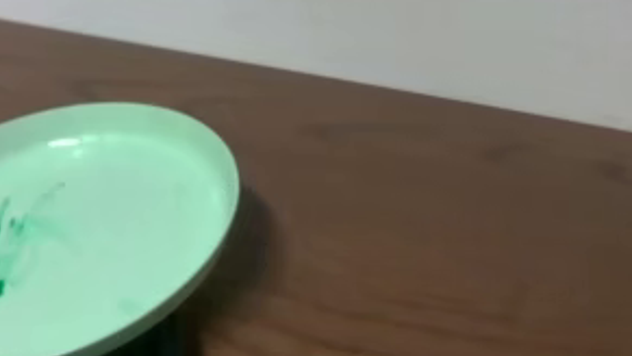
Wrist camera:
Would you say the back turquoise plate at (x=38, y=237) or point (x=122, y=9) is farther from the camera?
Point (x=122, y=9).
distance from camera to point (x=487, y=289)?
Approximately 39 cm.
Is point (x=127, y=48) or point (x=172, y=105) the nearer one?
Point (x=172, y=105).
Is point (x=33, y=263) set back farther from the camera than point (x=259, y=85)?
No.
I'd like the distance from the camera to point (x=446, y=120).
Approximately 57 cm.
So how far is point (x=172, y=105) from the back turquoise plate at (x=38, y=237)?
Approximately 21 cm.
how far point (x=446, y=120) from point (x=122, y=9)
Approximately 30 cm.
